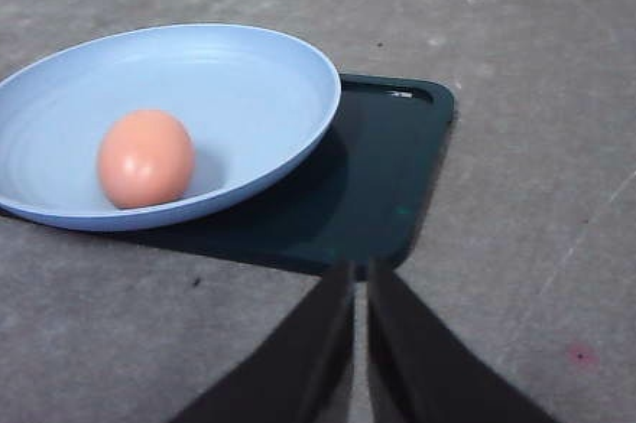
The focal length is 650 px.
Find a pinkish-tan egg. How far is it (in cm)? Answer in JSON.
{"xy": [145, 163], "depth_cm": 29.1}
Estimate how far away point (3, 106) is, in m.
0.369
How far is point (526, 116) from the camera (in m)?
0.385
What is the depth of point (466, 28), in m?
0.490
